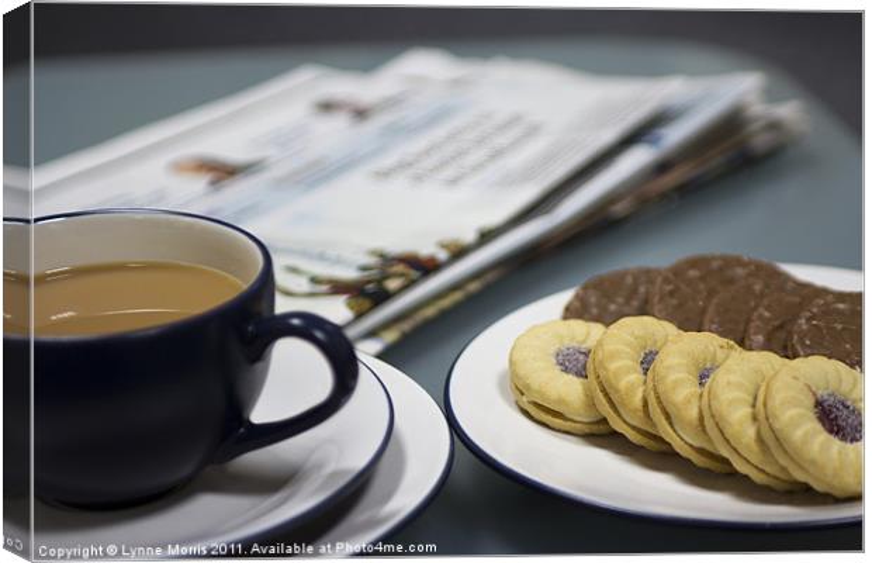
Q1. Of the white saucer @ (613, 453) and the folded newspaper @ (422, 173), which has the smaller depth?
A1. white saucer

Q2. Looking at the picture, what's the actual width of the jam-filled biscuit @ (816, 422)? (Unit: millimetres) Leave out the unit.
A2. 56

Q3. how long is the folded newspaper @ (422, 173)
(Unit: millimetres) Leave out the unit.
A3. 373

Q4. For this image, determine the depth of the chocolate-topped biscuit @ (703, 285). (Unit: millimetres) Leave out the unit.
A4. 878

